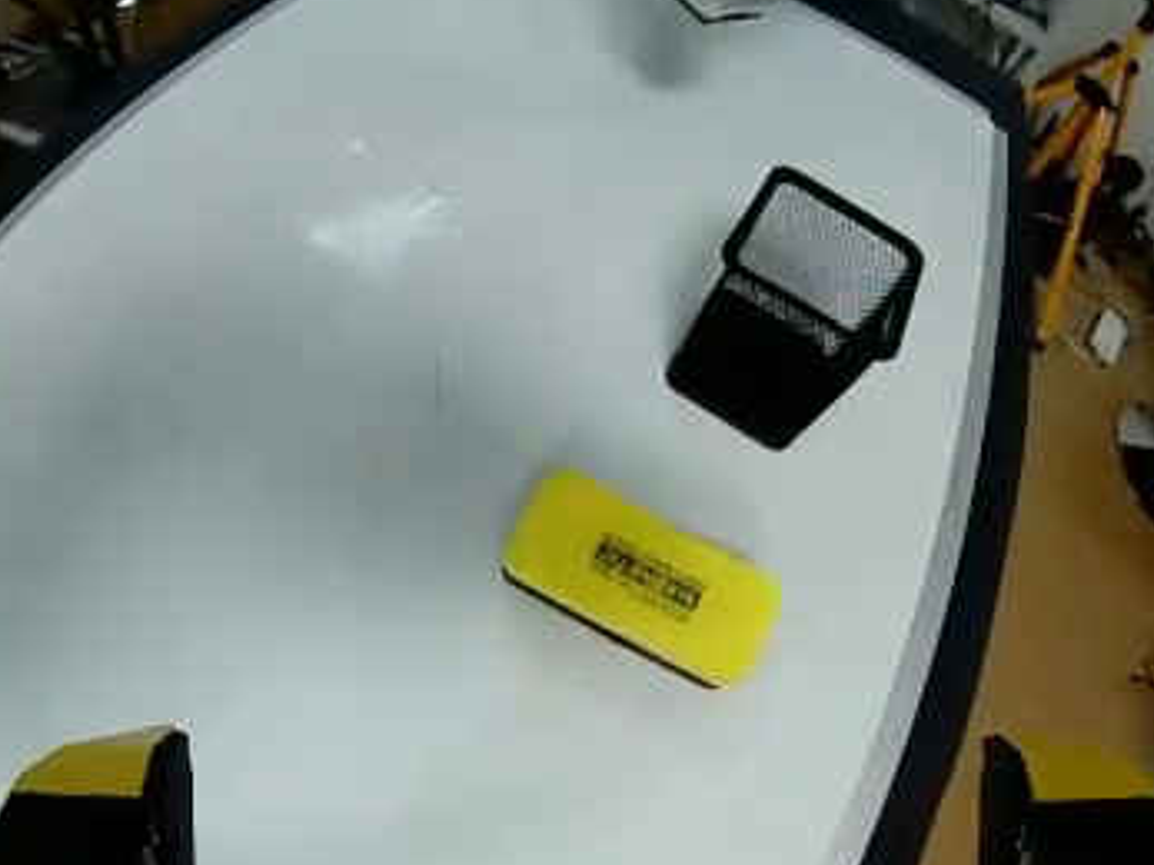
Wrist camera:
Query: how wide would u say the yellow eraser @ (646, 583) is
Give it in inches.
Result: Just about 2.0 in.
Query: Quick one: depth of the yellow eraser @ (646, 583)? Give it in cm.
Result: Close to 27.3 cm.
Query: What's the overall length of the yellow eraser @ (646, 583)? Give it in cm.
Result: Somewhere around 11.1 cm.
